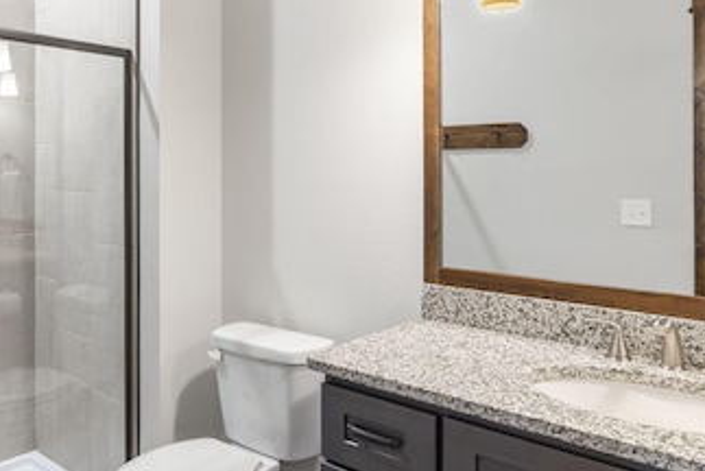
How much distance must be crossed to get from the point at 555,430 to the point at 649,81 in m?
0.87

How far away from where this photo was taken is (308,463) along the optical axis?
2.35 meters

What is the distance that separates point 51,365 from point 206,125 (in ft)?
3.51

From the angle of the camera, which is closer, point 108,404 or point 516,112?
point 516,112

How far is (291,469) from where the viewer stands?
2.38m

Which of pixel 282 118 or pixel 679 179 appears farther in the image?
pixel 282 118

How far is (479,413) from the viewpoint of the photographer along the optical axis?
136 cm

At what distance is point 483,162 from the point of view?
1908 mm

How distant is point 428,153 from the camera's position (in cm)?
198

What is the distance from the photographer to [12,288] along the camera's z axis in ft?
7.45

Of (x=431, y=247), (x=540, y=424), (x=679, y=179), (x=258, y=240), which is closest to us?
(x=540, y=424)

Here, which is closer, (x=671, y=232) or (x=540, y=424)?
(x=540, y=424)

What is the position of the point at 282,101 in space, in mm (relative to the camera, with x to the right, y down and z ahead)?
(-246, -468, 2290)

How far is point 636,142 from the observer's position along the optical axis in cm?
170

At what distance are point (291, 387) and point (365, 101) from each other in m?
0.90

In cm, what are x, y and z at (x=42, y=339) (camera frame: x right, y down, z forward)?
(-115, 39, 240)

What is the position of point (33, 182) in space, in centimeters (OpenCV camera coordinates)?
(-114, -19, 225)

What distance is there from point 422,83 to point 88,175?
4.08 ft

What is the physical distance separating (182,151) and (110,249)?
450mm

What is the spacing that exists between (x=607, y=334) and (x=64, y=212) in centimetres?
177

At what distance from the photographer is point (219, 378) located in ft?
7.29

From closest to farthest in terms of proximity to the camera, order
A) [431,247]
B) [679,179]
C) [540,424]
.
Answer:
[540,424] < [679,179] < [431,247]

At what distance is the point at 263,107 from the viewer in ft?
7.70
